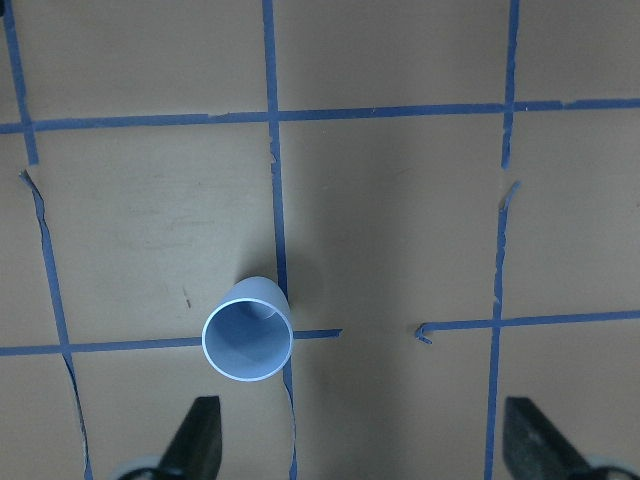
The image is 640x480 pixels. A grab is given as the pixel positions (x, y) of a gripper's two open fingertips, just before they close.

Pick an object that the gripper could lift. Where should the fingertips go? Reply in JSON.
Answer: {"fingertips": [[202, 317], [298, 336]]}

